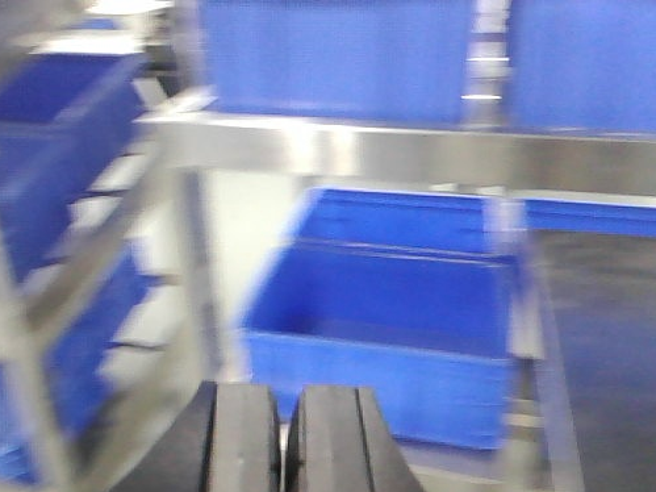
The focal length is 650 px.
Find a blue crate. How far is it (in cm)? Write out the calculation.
Position in the image: (384, 59)
Endpoints: (207, 61), (466, 61)
Size in pixels = 466 − 207 = 259 px
Physical size ≈ 28.4 cm
Distance = focal length × physical size / size in pixels = 650 × 28.4 / 259 = 71.3 cm
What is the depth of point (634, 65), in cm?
63.0
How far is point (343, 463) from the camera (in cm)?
9.0
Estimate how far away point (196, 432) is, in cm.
9.6
